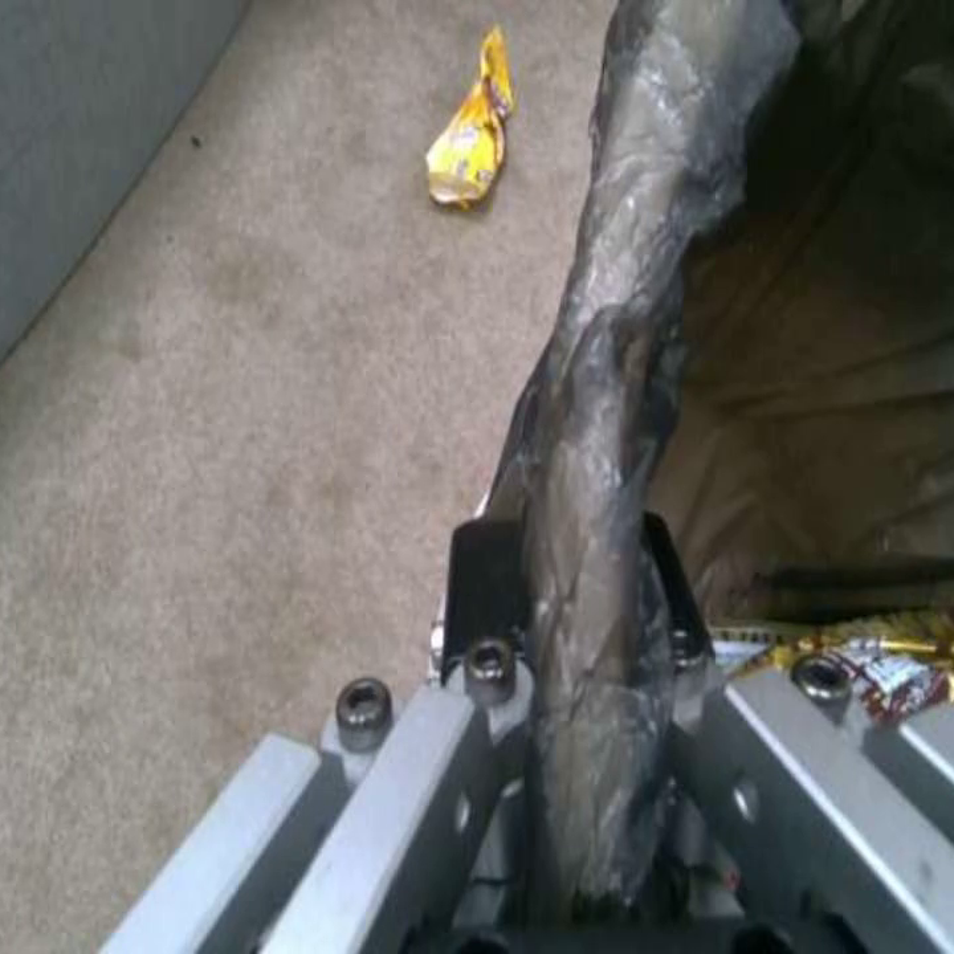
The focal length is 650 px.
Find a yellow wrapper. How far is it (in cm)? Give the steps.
Pixel: (464, 160)
Edges: (441, 203), (508, 69)
Apparent span = √((508 - 441)² + (203 - 69)²) = 150 px
Actual span ≈ 16.4 cm
Distance = focal length · actual span / apparent span = 650 · 16.4 / 150 = 71.1 cm
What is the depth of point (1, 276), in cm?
50.3
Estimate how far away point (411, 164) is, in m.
0.690
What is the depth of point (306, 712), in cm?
43.3
